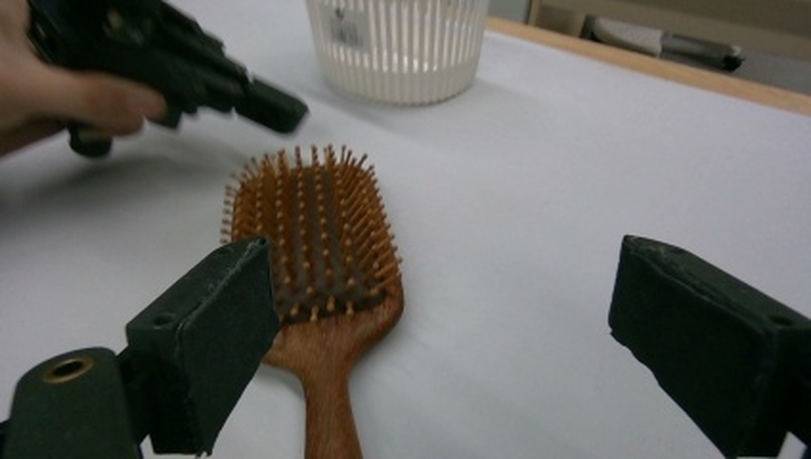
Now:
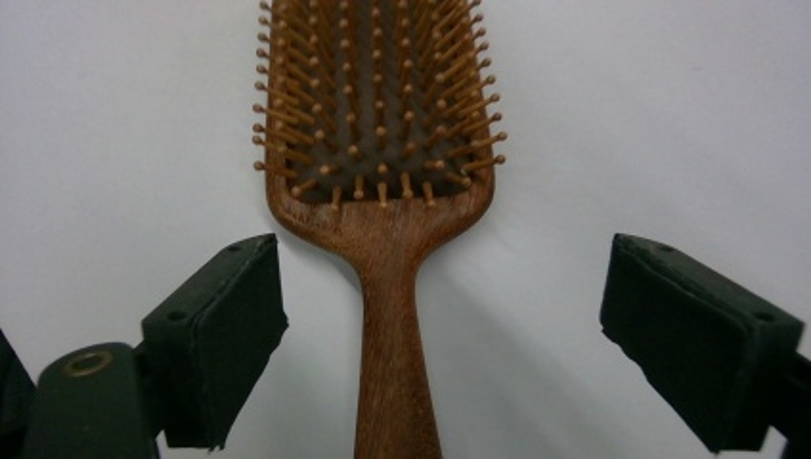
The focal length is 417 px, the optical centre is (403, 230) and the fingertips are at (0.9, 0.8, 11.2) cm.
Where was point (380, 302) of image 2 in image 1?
[318, 397]
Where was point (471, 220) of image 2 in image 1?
[388, 326]
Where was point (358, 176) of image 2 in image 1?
[295, 303]
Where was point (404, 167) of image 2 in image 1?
[330, 292]
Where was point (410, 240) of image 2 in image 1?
[340, 345]
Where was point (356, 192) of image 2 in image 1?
[292, 311]
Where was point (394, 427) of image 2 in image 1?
out of view
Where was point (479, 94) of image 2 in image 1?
[376, 234]
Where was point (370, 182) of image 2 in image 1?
[305, 307]
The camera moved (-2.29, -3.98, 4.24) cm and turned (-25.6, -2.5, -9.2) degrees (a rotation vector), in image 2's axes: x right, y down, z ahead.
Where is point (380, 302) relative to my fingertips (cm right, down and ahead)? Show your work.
Match in image 1: (318, 397)
Lens distortion: small
Corrected for the turn = (318, 397) rotated by (25.6, 2.5, 9.2) degrees = (332, 190)
Parallax in y = 190 - 302 = -112 px
Pixels from centre = 190 - 230 = -40 px
Depth = (focal length * move down - pixels from centre * move ahead) / parallax = (417 * (-3.98) - (-40) * 4.24) / (-112) = (-1659.66 - (-169.6)) / (-112) = -1490.06 / (-112) = 13.3 cm
Right of the camera = (x - centre x) * depth / focal length = (380 - 403) * 13.3 / 417 = -0.7 cm
Down from the camera = (y - centre y) * depth / focal length = (302 - 230) * 13.3 / 417 = 2.3 cm
From the fingertips = (right, down, depth) - fingertips = (-0.7, 2.3, 13.3) - (0.9, 0.8, 11.2) = (-1.6, 1.5, 2.1) cm
Between the fingers? no
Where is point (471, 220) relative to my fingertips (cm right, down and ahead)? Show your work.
Match in image 1: (388, 326)
Lens distortion: small
Corrected for the turn = (388, 326) rotated by (25.6, 2.5, 9.2) degrees = (406, 135)
Parallax in y = 135 - 220 = -85 px
Pixels from centre = 135 - 230 = -95 px
Depth = (focal length * move down - pixels from centre * move ahead) / parallax = (417 * (-3.98) - (-95) * 4.24) / (-85) = (-1659.66 - (-402.8)) / (-85) = -1256.86 / (-85) = 14.8 cm
Right of the camera = (x - centre x) * depth / focal length = (471 - 403) * 14.8 / 417 = 2.4 cm
Down from the camera = (y - centre y) * depth / focal length = (220 - 230) * 14.8 / 417 = -0.4 cm
From the fingertips = (right, down, depth) - fingertips = (2.4, -0.4, 14.8) - (0.9, 0.8, 11.2) = (1.5, -1.2, 3.6) cm
Between the fingers? no
